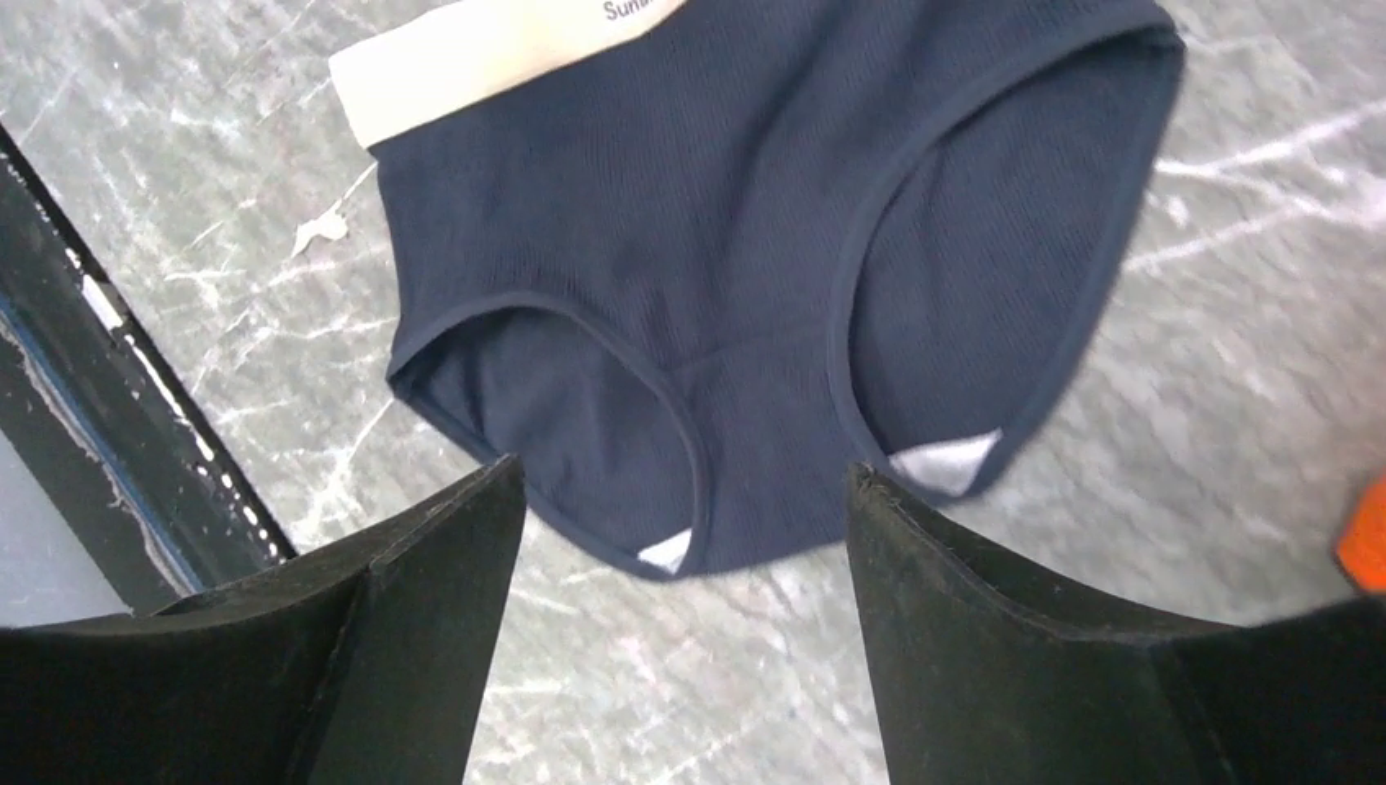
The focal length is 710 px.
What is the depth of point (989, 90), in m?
0.224
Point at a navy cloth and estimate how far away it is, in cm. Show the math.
Position in the image: (762, 237)
Edges: (399, 289), (1108, 289)
Size in the image = 1108 - 399 = 709 px
Physical size: about 26.5 cm
Depth = focal length * physical size / size in the image = 710 * 26.5 / 709 = 26.5 cm
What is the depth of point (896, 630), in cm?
10.4
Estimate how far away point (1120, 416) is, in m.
0.232
